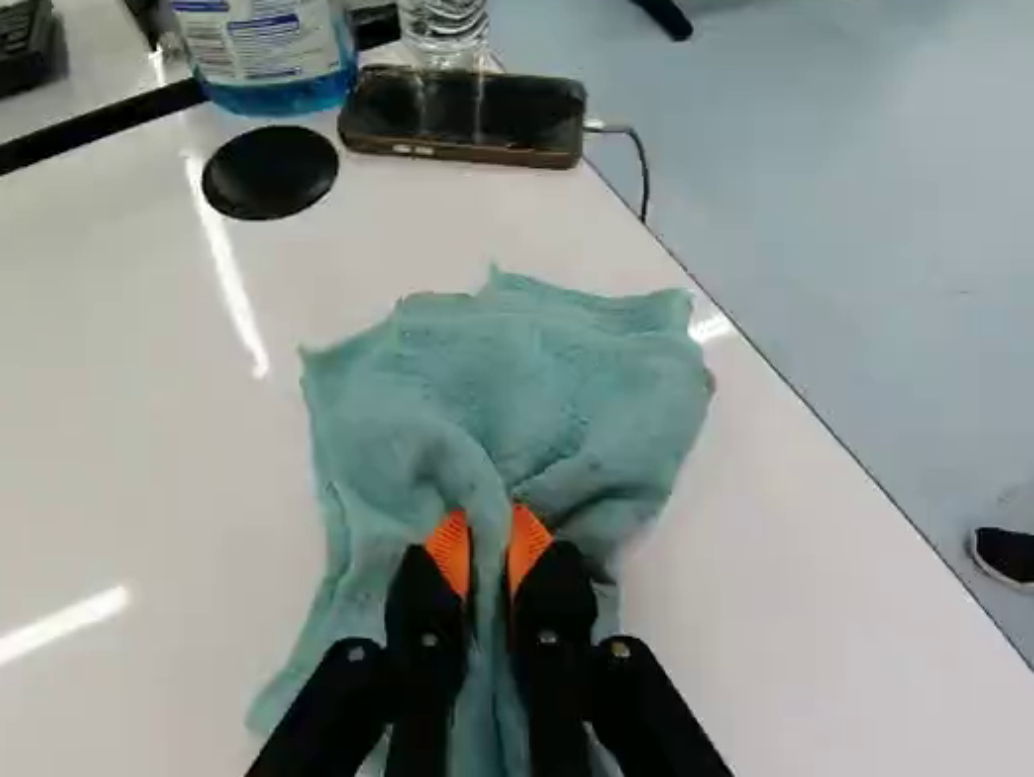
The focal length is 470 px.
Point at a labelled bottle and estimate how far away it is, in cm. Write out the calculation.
Position in the image: (248, 18)
Edges: (183, 36), (349, 36)
Size in the image = 349 - 183 = 166 px
Actual size ≈ 10.2 cm
Depth = focal length × actual size / size in the image = 470 × 10.2 / 166 = 28.9 cm
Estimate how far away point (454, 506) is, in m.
0.150
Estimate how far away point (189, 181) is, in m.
0.310
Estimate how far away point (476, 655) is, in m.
0.125
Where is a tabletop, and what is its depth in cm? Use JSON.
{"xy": [8, 435], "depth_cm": 23.7}
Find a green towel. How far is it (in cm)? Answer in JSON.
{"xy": [517, 401], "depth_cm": 17.0}
